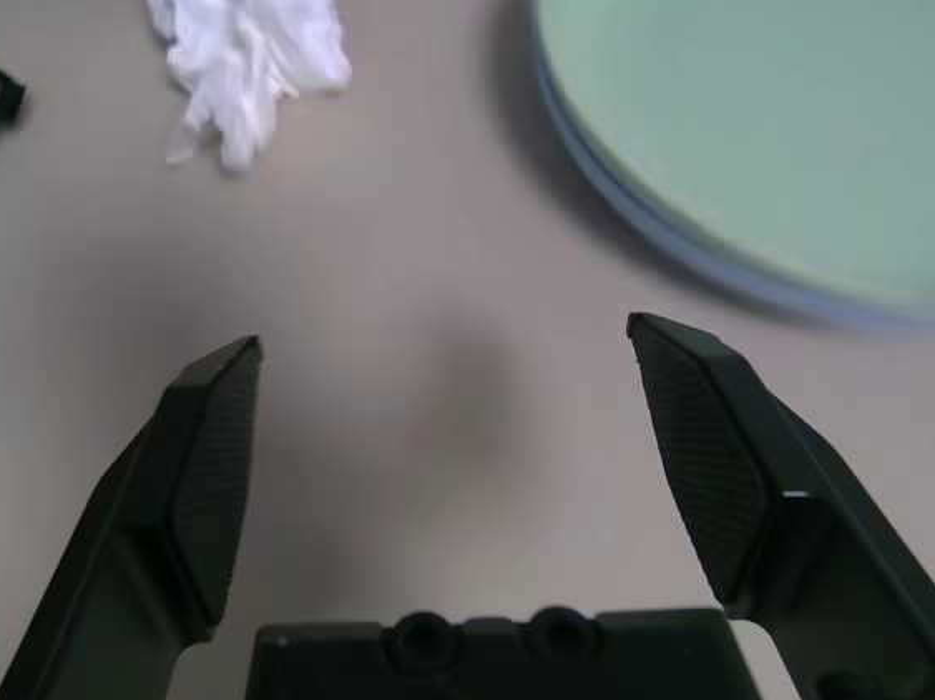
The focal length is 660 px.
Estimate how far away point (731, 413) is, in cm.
8.5
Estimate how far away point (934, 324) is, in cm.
16.6
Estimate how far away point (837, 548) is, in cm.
6.9
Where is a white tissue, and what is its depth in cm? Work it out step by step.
Pixel: (241, 2)
Edges: (169, 53), (340, 32)
Size in pixels = sqrt((340 - 169)^2 + (53 - 32)^2) = 172 px
Actual size: about 5.5 cm
Distance = focal length * actual size / size in pixels = 660 * 5.5 / 172 = 21.1 cm
